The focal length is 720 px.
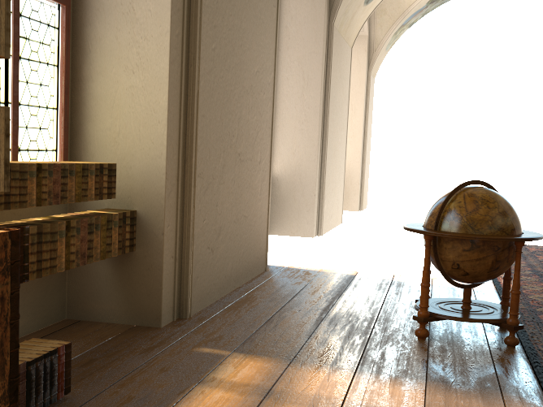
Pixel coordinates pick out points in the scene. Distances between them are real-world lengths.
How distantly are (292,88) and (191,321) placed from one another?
810 cm

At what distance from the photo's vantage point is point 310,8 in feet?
45.4

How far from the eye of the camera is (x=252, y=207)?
8.93m

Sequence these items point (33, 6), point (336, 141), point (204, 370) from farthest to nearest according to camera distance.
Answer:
1. point (336, 141)
2. point (33, 6)
3. point (204, 370)

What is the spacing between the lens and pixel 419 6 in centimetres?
2115

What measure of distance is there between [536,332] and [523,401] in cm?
210

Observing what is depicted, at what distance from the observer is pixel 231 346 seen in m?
5.88

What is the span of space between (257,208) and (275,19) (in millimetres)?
2487

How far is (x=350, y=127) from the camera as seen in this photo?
71.0ft

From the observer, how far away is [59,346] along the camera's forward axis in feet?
14.5

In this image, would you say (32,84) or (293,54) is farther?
(293,54)

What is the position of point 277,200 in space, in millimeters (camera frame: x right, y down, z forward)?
(125, -61, 14194)

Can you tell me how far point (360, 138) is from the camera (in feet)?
70.8

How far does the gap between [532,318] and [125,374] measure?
4333mm

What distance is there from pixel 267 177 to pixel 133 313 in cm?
359

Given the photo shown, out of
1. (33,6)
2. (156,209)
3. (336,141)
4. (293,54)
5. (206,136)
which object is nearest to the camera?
(33,6)

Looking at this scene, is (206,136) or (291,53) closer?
(206,136)

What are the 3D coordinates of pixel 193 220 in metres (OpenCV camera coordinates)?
(-0.72, 0.16, 6.81)

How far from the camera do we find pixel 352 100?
21584 mm

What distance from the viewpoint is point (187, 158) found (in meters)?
6.70

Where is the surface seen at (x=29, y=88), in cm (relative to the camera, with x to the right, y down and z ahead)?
(-190, -90, 585)

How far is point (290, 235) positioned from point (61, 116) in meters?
8.29

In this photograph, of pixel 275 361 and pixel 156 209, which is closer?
pixel 275 361
